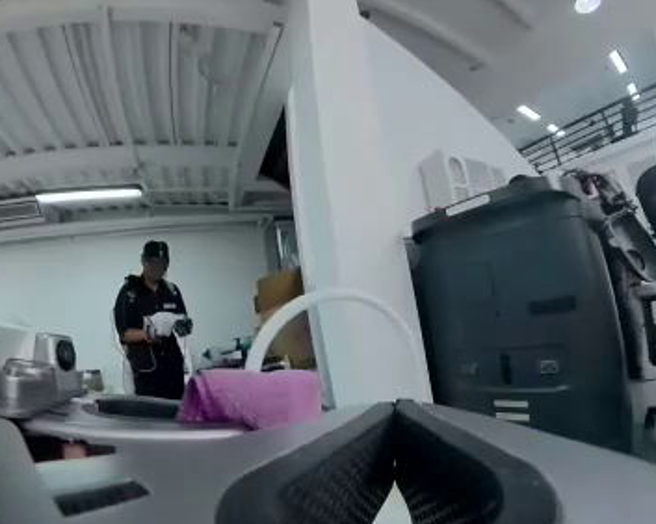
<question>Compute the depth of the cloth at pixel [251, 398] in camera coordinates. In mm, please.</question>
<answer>131 mm</answer>
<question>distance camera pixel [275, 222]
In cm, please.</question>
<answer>265.7 cm</answer>
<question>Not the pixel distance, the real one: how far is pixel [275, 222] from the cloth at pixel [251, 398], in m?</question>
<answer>2.603 m</answer>
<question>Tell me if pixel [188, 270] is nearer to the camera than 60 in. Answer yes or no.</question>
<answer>No</answer>
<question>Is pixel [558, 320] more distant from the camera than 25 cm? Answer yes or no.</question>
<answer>Yes</answer>
